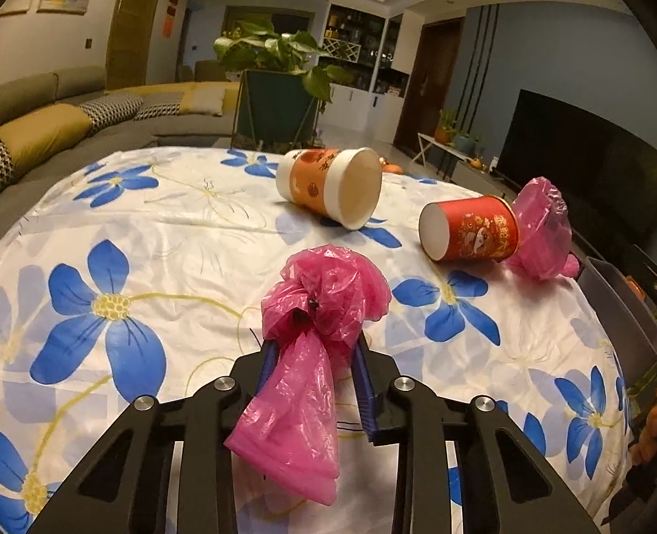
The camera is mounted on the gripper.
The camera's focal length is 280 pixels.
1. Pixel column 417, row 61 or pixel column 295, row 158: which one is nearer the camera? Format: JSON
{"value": "pixel column 295, row 158"}
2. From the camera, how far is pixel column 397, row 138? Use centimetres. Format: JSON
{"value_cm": 393}
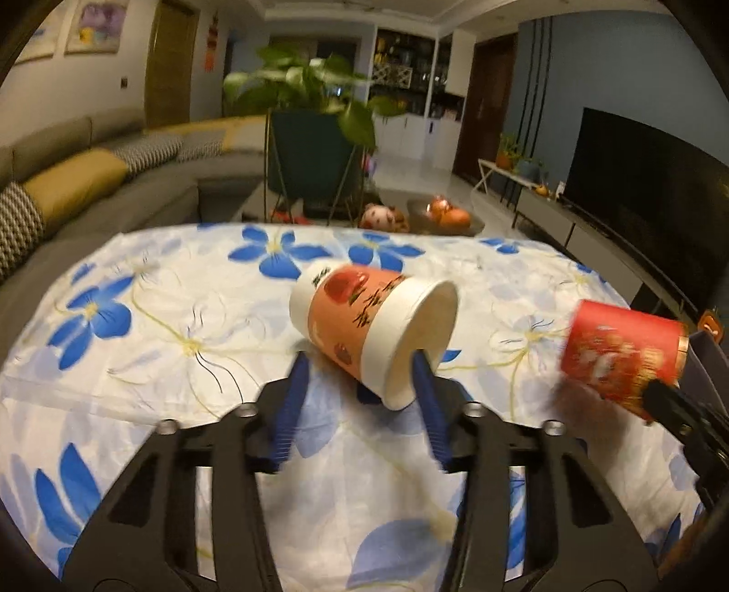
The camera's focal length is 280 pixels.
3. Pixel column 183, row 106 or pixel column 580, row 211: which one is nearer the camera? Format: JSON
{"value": "pixel column 580, row 211"}
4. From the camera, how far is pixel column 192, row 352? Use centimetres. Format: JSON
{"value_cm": 14}
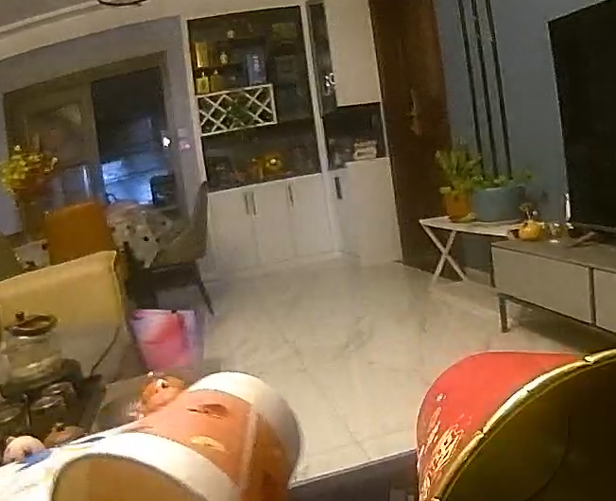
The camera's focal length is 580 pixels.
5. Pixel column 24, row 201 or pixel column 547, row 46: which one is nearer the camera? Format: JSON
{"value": "pixel column 547, row 46"}
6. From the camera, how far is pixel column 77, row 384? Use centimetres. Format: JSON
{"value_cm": 107}
